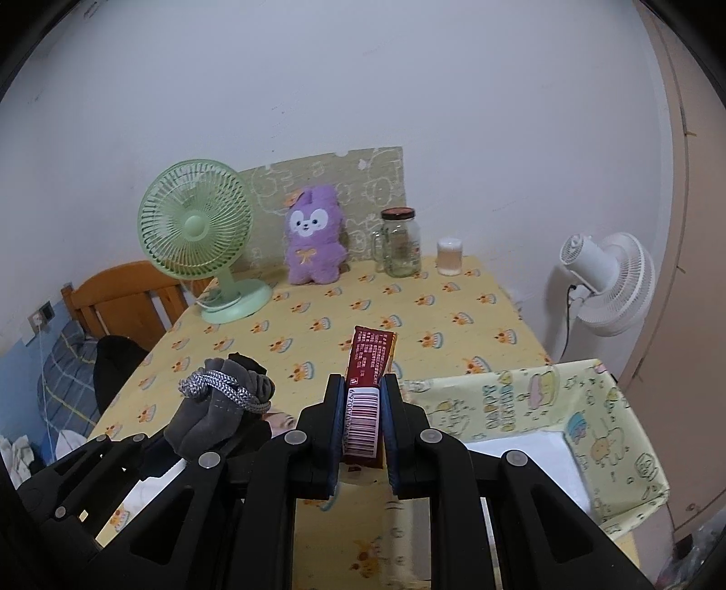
- the red packet z-depth: 11.2 cm
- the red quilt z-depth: not visible
- the spot at pixel [351, 289] ↔ the spot at pixel [189, 369] distance: 34.9 cm
- the purple plush depth (from camera): 57.3 cm
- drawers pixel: no drawers in this image
